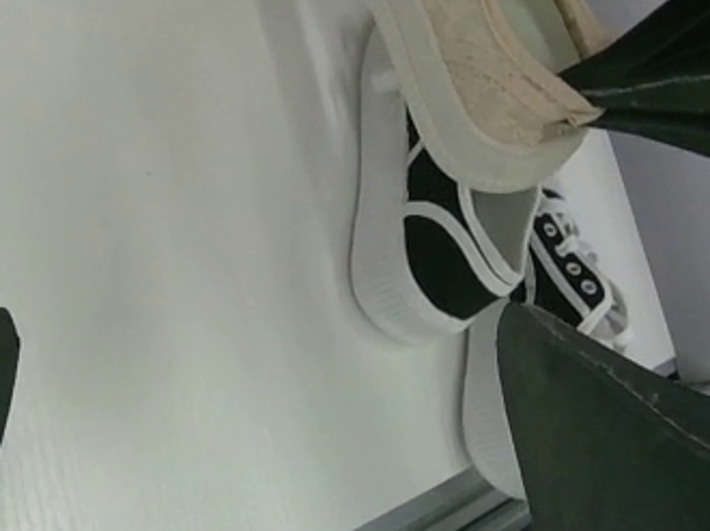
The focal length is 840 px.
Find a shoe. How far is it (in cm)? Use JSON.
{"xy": [439, 250], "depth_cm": 45.0}
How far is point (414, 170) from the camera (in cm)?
47.9
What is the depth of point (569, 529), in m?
0.11
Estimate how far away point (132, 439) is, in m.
0.38
